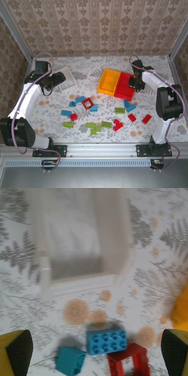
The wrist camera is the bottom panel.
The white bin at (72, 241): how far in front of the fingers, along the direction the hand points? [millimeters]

Approx. 202 mm

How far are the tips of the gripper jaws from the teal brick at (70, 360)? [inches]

Approx. 7 in

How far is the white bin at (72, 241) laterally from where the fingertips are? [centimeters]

Left by 4 cm

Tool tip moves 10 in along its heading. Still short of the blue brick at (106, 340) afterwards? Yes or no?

No

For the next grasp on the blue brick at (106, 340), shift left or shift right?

Right

